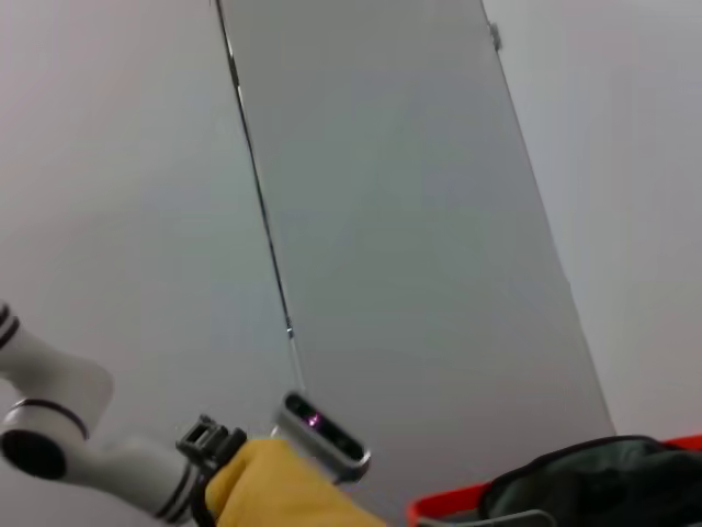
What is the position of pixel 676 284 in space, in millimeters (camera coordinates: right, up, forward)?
(366, -21, 771)

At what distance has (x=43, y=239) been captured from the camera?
0.845m

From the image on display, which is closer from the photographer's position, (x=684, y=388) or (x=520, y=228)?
(x=684, y=388)

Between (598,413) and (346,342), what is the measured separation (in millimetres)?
353

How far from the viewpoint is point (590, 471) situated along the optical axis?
2.474 ft

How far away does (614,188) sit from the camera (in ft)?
2.754

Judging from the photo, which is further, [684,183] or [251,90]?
[251,90]

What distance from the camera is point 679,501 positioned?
531mm

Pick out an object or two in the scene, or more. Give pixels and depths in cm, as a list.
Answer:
- red-rimmed bin [570, 494]: 56.3 cm

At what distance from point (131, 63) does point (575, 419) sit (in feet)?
2.525

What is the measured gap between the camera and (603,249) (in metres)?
0.871

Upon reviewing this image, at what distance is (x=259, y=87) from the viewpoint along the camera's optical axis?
36.98 inches

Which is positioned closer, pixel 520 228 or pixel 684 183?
pixel 684 183

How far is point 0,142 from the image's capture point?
871mm

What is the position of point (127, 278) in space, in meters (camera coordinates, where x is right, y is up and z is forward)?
(-0.290, -0.014, 0.840)

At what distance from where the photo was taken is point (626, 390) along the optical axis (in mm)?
869

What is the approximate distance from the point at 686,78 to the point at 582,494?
0.456 meters

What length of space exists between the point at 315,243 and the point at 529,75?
398 millimetres
